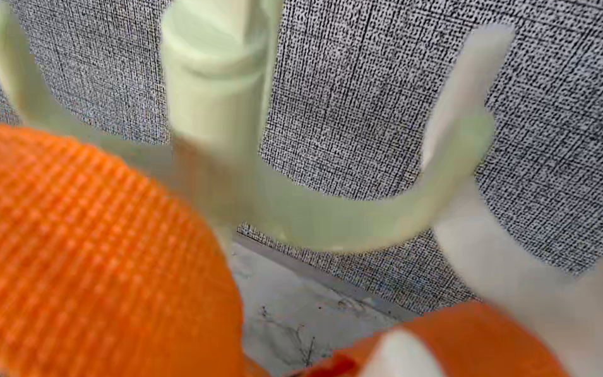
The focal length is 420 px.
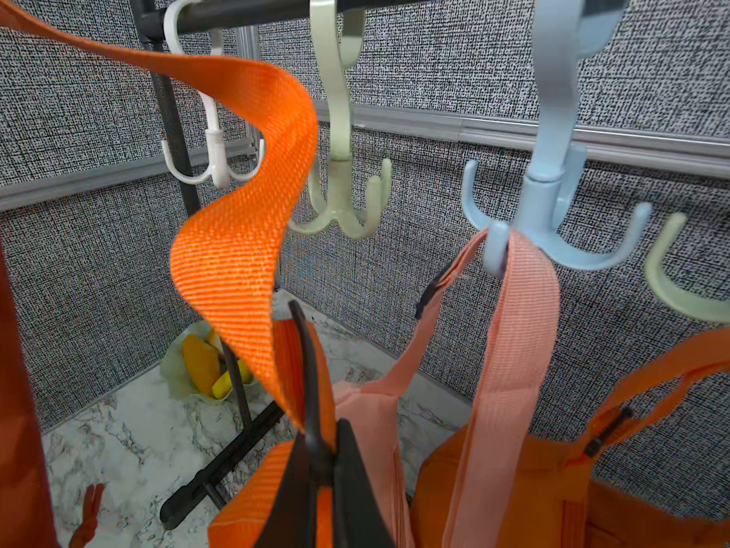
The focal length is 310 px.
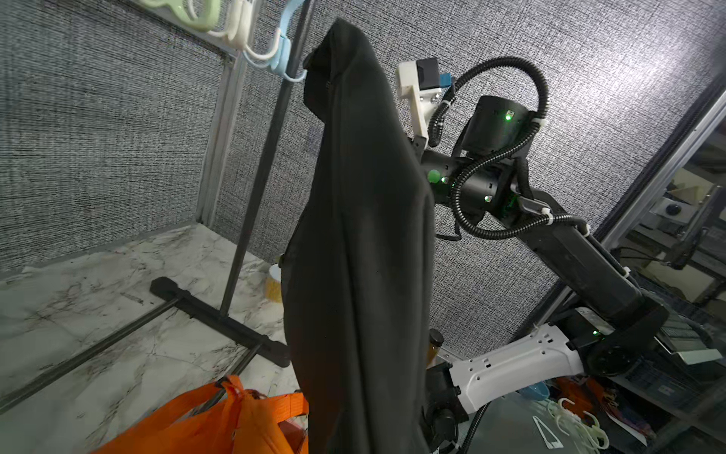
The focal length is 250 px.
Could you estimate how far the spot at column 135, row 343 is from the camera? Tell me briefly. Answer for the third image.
40.8 cm from the camera.
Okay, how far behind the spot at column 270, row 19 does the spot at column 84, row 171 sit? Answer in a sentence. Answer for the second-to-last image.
It's 28.5 cm farther away.
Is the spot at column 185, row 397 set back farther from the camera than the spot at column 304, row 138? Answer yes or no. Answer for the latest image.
No.
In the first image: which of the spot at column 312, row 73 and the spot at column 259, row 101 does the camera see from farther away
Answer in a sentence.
The spot at column 312, row 73 is the farther one.
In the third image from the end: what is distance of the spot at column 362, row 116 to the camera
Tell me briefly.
Estimated at 47.9 cm.
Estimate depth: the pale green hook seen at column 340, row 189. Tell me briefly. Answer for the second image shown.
Close to 18.9 cm.
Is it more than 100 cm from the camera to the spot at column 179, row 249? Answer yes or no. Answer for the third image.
No.
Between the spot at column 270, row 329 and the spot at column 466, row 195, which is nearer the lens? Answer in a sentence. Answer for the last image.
The nearer one is the spot at column 466, row 195.
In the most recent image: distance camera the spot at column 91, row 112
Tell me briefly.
Around 45.1 cm.
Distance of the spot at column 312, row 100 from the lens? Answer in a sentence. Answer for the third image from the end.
It's roughly 48.4 cm from the lens.
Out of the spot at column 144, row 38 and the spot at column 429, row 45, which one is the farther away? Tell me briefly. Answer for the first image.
The spot at column 144, row 38, by depth.
